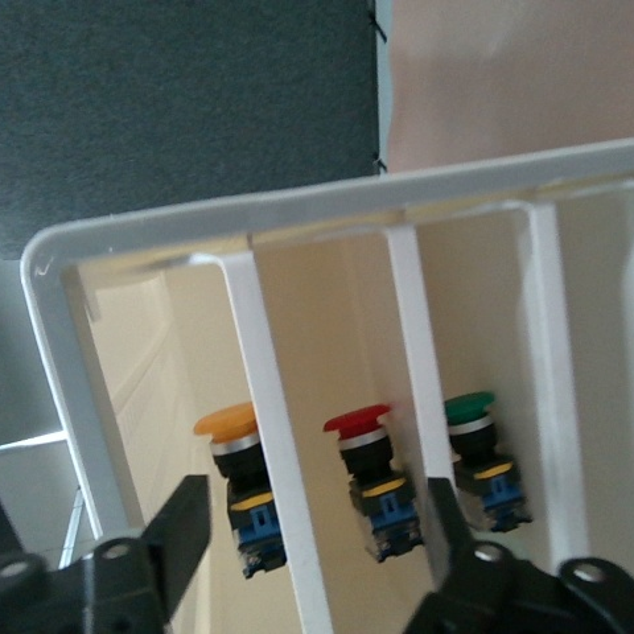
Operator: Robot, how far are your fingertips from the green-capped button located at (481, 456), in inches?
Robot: 6.5 inches
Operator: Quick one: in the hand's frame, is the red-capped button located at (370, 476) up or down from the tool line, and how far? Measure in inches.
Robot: 1.2 inches down
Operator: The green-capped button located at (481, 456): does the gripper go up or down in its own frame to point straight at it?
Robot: down
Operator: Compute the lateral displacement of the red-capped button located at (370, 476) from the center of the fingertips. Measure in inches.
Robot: 0.9 inches to the right
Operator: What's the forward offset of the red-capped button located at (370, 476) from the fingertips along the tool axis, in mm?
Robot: 113 millimeters
